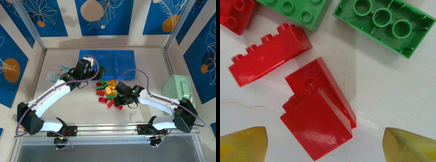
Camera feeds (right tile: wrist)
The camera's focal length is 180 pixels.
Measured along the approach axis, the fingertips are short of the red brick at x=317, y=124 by 0.7 in.
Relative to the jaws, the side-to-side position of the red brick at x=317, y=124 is 0.2 in left.
